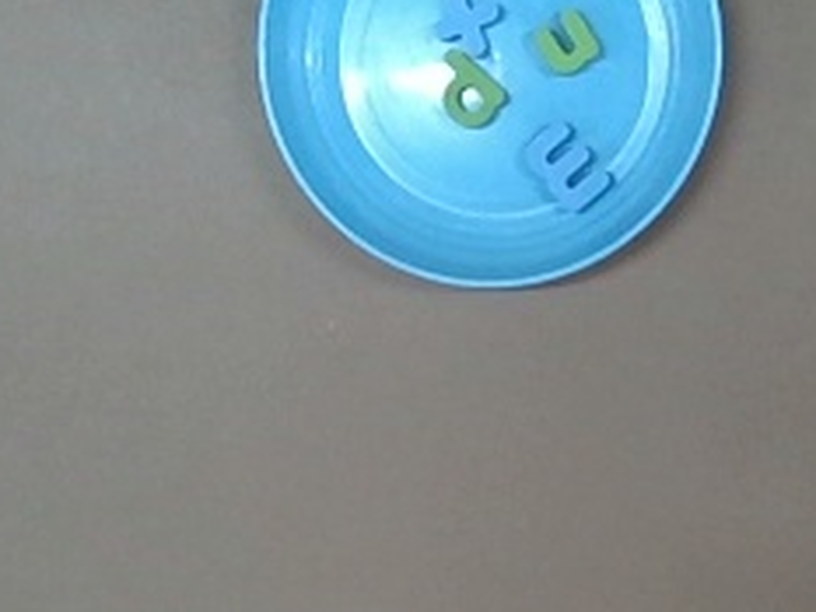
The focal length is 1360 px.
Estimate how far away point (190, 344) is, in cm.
62.9
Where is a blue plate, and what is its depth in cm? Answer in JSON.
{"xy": [488, 15], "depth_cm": 59.5}
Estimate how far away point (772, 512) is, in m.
0.63
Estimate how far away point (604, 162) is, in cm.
60.3
